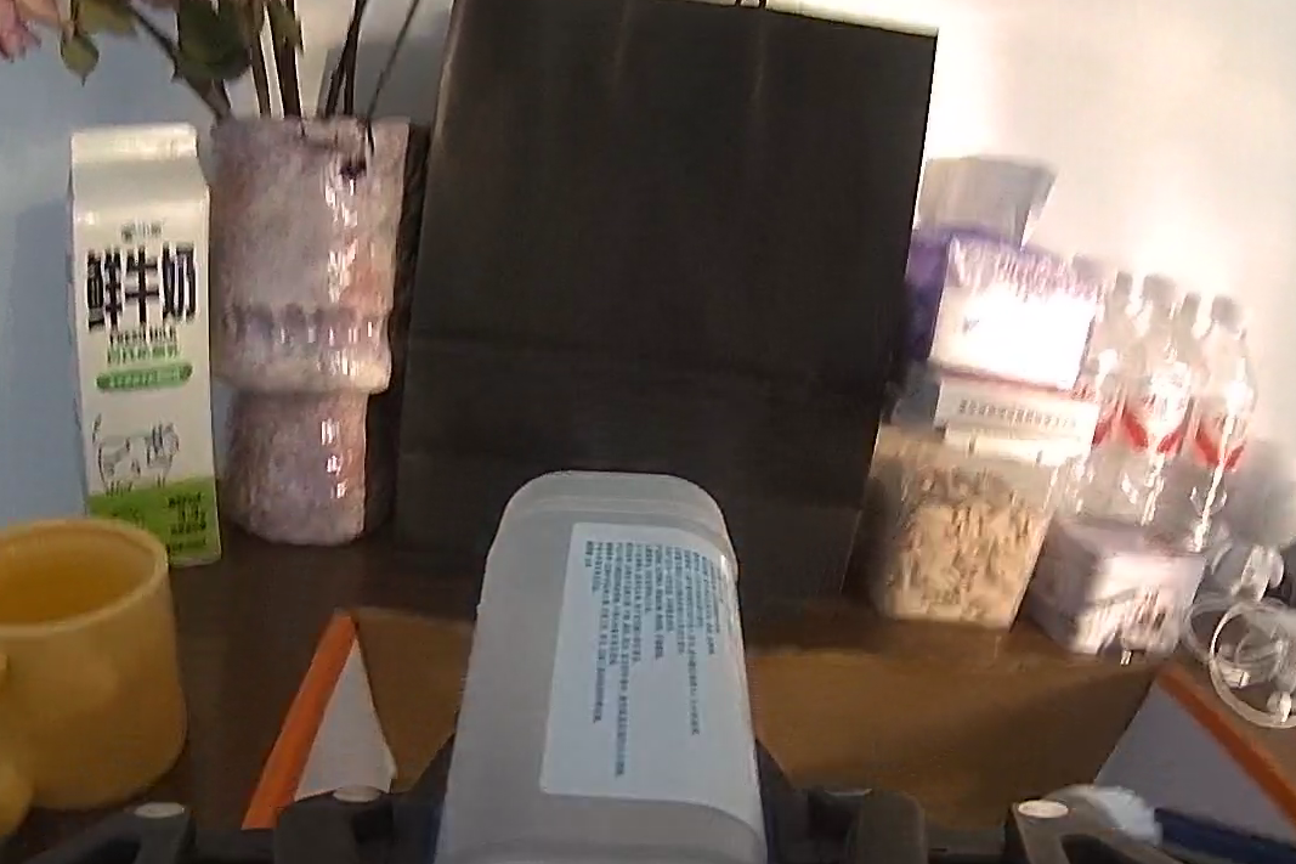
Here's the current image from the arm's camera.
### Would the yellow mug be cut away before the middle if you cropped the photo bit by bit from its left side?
yes

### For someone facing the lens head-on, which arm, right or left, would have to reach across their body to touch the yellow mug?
left

